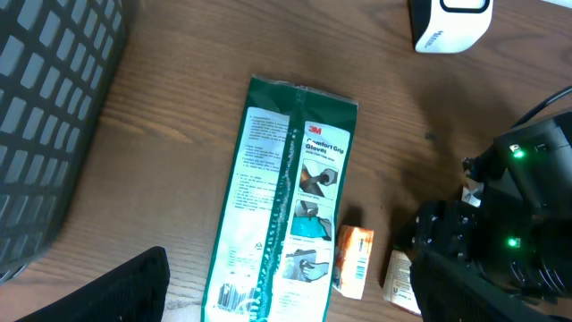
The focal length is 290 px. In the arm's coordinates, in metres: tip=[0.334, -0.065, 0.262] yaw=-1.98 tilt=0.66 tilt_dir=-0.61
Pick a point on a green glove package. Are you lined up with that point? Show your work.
Green glove package: at (269, 281)
Where the gripper would land, going straight down: (254, 230)
Offset right in the image ≈ 0.017 m
Offset up in the image ≈ -0.052 m
Image right, in the arm's axes = (cos(yaw), sin(yaw)) = (cos(-1.98), sin(-1.98)) = (-0.398, -0.917)
Image up, in the arm's axes = (-sin(yaw), cos(yaw)) = (0.917, -0.398)
Move = offset right * image right + offset up * image up = 0.017 * (-0.398, -0.917) + (-0.052) * (0.917, -0.398) = (-0.054, 0.005) m
Goal = tip + move = (0.334, -0.065) + (-0.054, 0.005) = (0.280, -0.060) m
Distance to move = sqrt((-0.054)^2 + 0.005^2) = 0.054 m
Lined up (within 0.02 m)? 0.054 >= 0.02, so no
